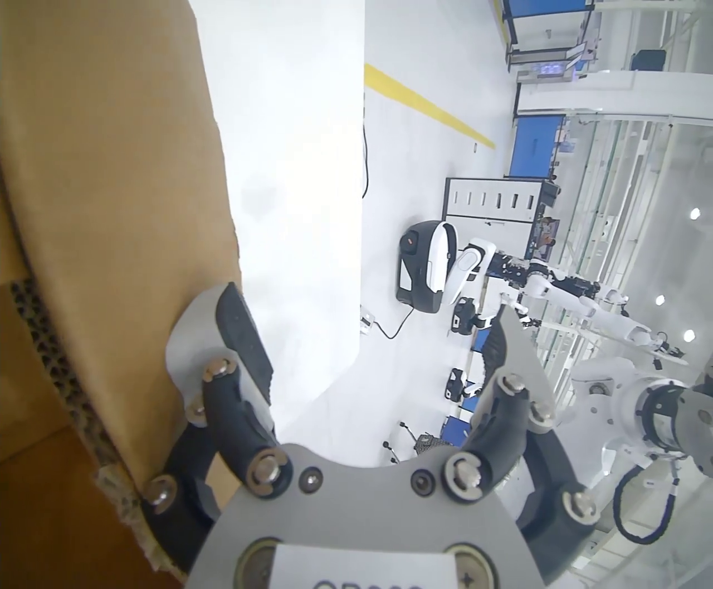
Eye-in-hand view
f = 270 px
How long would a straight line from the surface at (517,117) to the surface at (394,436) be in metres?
about 6.36 m
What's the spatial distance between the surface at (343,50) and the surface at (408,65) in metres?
about 1.77 m
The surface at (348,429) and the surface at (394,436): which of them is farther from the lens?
the surface at (394,436)
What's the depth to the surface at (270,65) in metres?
about 0.23 m
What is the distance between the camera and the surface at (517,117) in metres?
about 5.25 m
